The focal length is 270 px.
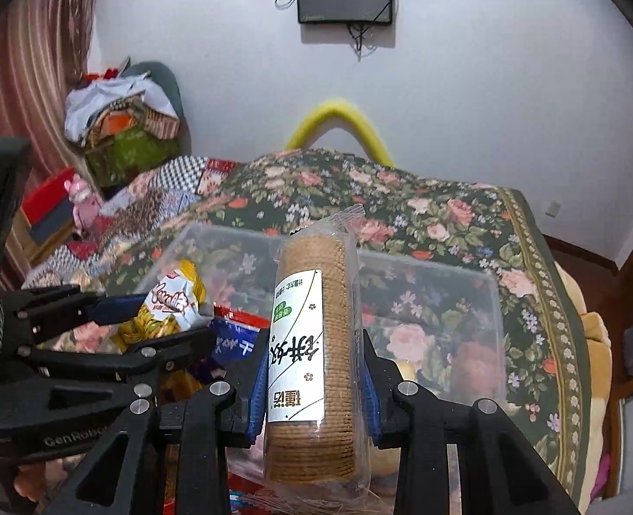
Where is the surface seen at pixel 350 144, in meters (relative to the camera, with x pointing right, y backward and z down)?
(0.166, -1.235, -0.553)

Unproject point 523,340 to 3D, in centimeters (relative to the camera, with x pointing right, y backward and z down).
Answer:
(20.5, -19.7, 7.8)

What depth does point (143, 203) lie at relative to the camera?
77.5cm

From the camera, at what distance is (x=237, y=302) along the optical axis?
24.8 centimetres

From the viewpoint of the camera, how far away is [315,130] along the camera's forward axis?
1.220 metres

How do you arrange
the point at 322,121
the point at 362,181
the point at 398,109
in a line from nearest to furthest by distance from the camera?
the point at 362,181
the point at 398,109
the point at 322,121

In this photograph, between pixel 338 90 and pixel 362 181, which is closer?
pixel 362 181

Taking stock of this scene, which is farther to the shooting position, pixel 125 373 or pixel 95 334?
pixel 95 334

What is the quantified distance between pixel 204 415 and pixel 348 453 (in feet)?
0.150

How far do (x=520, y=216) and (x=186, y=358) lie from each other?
489 mm

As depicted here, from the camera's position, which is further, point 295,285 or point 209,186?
point 209,186

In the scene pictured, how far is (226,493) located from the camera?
0.128ft

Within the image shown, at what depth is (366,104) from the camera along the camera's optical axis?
3.544 ft

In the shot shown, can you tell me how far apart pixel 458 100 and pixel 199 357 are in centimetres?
130.4

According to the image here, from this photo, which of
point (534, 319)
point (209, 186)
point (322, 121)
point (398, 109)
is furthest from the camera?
point (322, 121)

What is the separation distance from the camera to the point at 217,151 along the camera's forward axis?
1.437 meters

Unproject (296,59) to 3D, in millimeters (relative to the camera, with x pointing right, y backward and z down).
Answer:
(-84, -997, -918)

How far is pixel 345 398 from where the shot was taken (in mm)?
78

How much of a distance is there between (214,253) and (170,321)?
113 millimetres

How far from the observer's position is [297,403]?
2.95 inches

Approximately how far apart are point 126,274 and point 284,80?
1186mm

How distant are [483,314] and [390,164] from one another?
1217mm

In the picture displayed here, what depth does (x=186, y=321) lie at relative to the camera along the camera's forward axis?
130 millimetres
